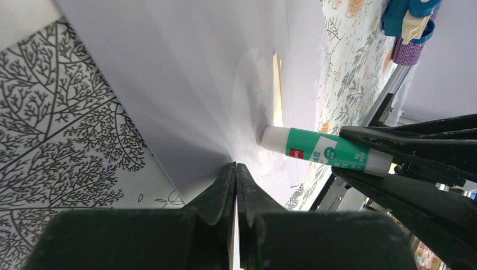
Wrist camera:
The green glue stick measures 1.9 cm across.
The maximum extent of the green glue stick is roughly 7.6 cm.
